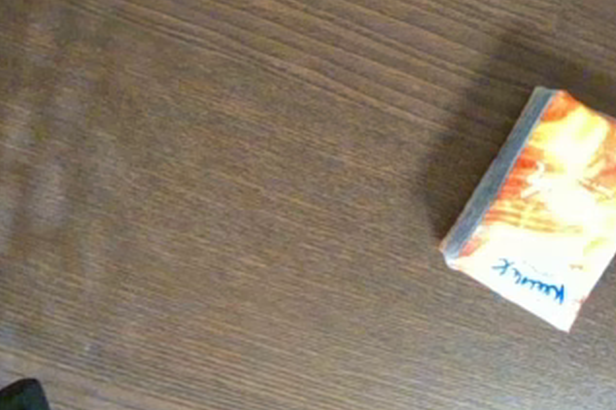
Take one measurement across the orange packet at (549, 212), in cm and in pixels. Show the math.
Actual size ≈ 7.3 cm
Opposite edges: (500, 295), (608, 117)
Size in the image = √((608 − 500)² + (295 − 117)²) = 208 px
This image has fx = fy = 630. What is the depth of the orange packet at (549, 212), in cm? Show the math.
Distance = focal length × actual size / size in the image = 630 × 7.3 / 208 = 22.1 cm
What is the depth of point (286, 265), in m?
0.256
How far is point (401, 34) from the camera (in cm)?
24.6
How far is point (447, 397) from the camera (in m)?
0.261
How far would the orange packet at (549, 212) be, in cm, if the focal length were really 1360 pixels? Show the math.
Distance = focal length × actual size / size in the image = 1360 × 7.3 / 208 = 47.7 cm
